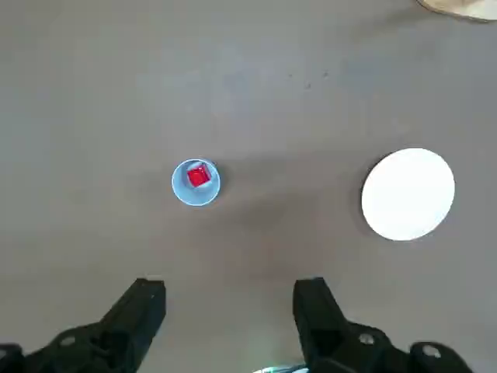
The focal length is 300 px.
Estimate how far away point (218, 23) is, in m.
0.500
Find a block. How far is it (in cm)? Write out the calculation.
Pixel: (199, 176)
Edges: (189, 180), (207, 171)
Span in the image = sqrt((207 - 189)**2 + (180 - 171)**2) = 20 px
Real span ~ 3.4 cm
Depth = focal length * real span / span in the image = 300 * 3.4 / 20 = 51.0 cm
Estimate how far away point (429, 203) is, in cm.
58.8
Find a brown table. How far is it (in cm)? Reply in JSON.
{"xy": [93, 93], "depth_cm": 51.5}
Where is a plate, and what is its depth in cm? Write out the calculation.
Pixel: (408, 193)
Edges: (408, 148), (408, 240)
Span in the image = 240 - 148 = 92 px
Real span ~ 18.4 cm
Depth = focal length * real span / span in the image = 300 * 18.4 / 92 = 60.0 cm
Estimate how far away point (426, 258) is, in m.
0.630
